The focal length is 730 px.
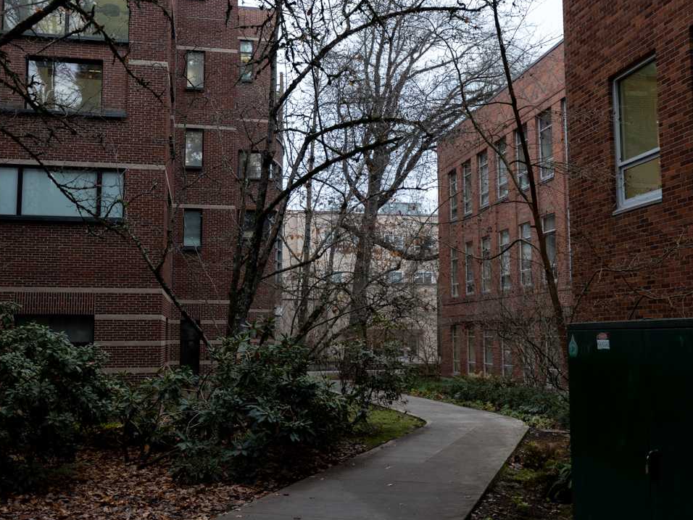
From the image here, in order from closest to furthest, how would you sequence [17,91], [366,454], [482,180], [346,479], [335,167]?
[17,91] < [346,479] < [366,454] < [335,167] < [482,180]

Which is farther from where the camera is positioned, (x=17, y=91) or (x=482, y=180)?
(x=482, y=180)

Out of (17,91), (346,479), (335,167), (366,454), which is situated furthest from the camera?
(335,167)

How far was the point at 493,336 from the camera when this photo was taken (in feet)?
86.7

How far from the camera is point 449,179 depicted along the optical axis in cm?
3129

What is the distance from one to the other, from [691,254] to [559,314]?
202cm

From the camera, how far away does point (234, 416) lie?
397 inches

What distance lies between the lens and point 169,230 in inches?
493

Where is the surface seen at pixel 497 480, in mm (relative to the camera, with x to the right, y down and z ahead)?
(2040, 2976, 9854)

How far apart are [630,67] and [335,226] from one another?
651 cm

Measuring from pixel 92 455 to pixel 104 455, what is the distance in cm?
18

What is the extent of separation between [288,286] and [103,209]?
504 cm

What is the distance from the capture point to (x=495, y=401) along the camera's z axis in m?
20.9

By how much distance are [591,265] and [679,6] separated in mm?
3830

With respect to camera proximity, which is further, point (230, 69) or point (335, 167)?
point (230, 69)

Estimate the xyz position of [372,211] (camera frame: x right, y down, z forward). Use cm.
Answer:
(65, -119, 1791)

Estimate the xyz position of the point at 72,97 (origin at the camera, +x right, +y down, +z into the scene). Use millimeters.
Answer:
(-7051, -4173, 18668)

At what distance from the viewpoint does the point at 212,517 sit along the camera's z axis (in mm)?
7821

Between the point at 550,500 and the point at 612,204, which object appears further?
the point at 612,204

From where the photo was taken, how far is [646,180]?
34.1 feet

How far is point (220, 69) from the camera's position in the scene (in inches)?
1063

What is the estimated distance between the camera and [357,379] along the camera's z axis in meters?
13.5

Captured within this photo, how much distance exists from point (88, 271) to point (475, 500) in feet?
41.9
